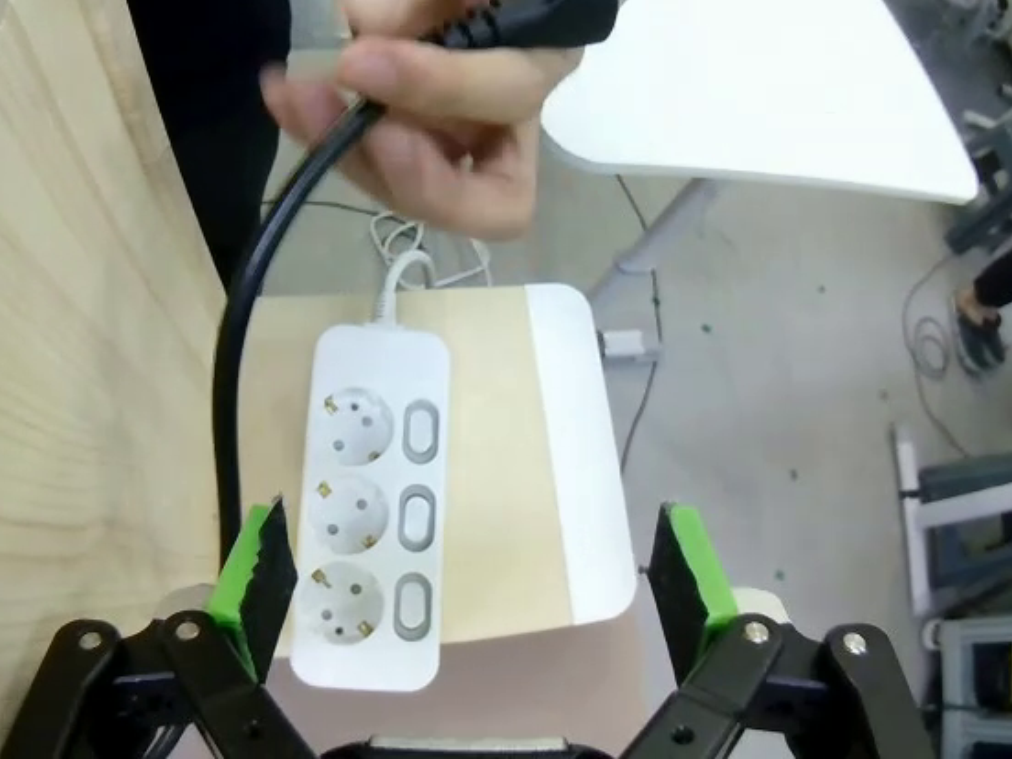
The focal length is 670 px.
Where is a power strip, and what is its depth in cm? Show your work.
Pixel: (376, 433)
Endpoints: (301, 504), (443, 511)
Span in the image = √((443 − 301)² + (511 − 504)²) = 142 px
Physical span ≈ 6.7 cm
Distance from the camera = focal length × physical span / span in the image = 670 × 6.7 / 142 = 31.6 cm
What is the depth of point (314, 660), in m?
0.270
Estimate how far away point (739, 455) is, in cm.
139.8
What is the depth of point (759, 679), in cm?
7.7
